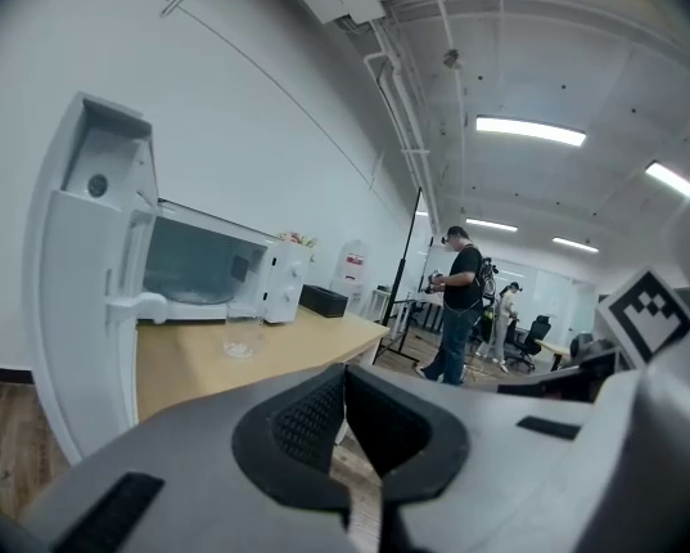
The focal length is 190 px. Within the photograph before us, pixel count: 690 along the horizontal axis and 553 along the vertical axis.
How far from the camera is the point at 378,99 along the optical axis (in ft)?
7.02

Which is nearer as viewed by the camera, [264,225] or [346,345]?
[346,345]

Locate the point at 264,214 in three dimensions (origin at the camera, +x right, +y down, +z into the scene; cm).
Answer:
(-59.9, -46.0, 132.7)

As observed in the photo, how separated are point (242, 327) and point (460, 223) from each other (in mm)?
6006

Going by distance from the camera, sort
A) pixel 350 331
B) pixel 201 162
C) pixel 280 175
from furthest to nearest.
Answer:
pixel 280 175
pixel 201 162
pixel 350 331

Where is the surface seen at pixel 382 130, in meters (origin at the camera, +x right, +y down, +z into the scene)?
(0.560, -2.159, 2.420)

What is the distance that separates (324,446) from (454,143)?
14.388 ft

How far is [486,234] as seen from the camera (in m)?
4.63

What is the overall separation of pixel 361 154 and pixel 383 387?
2.61 metres

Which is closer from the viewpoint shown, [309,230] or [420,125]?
[309,230]

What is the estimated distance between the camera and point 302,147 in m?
1.43

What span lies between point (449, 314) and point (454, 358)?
0.44 m

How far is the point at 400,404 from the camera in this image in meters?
0.07

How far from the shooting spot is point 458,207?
497.4 cm

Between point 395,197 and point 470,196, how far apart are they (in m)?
2.76

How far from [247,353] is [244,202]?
1.15m

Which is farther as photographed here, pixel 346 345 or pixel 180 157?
pixel 180 157

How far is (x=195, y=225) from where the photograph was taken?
0.34m

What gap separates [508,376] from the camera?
2462mm

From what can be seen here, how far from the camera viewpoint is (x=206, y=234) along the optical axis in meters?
0.56

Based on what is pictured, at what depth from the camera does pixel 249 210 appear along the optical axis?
122.0 cm

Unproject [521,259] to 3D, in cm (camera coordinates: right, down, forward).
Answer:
(470.9, -42.0, 414.3)

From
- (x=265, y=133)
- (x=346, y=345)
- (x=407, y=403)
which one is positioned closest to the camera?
(x=407, y=403)
